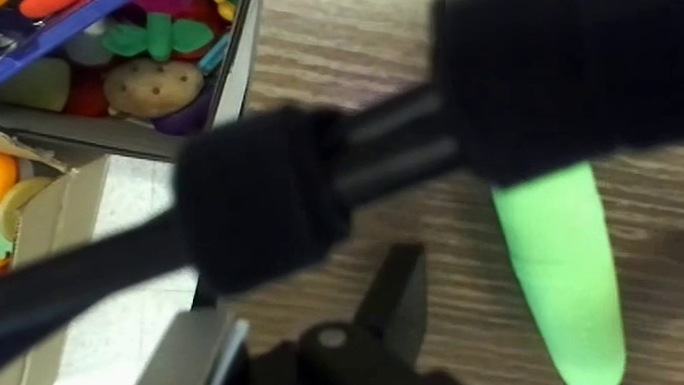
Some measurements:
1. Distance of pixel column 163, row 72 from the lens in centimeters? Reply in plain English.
It's 62.7cm away.
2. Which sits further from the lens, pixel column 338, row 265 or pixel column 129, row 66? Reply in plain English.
It would be pixel column 129, row 66.
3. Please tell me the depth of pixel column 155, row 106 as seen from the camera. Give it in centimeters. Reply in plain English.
Roughly 63.4cm from the viewpoint.
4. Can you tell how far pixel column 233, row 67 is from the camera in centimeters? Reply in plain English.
That's 61.2cm.
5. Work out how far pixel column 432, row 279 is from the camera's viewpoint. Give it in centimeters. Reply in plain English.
Roughly 16.7cm from the viewpoint.
